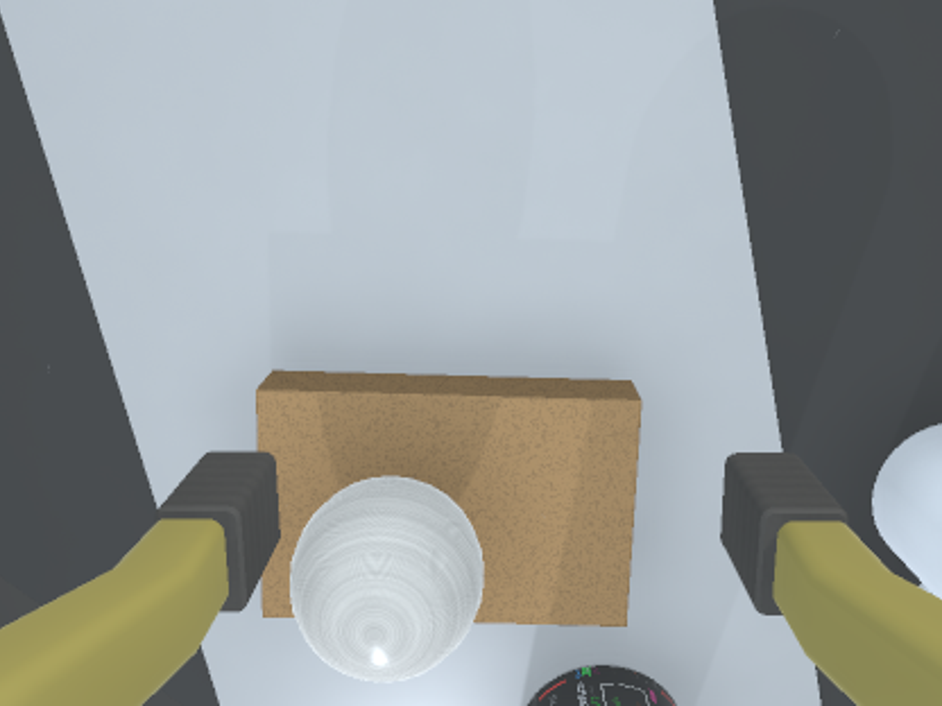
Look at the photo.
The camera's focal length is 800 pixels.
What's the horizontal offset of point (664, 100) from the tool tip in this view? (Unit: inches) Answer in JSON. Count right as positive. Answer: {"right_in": 2.5}
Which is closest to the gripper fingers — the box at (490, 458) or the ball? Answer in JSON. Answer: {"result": "ball"}
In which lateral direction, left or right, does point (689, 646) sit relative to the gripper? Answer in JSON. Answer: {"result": "right"}
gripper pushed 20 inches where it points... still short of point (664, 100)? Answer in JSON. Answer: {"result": false}
